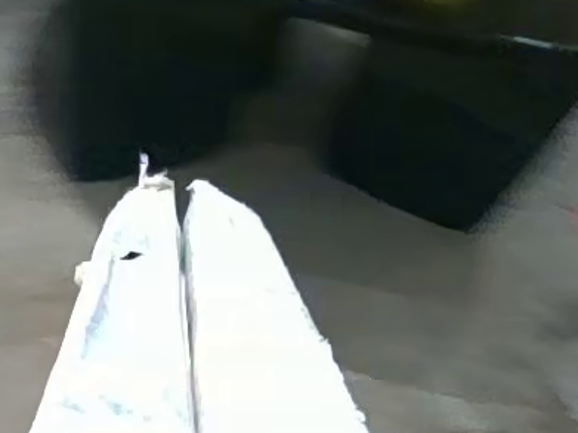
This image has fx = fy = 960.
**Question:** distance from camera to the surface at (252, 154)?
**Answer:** Around 1.35 meters.

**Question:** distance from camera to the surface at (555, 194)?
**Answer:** Around 1.48 meters.

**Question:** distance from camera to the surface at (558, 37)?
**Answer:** Around 0.81 meters.

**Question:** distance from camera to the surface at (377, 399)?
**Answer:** Around 1.06 meters.

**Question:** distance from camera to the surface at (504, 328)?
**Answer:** Around 1.21 meters.

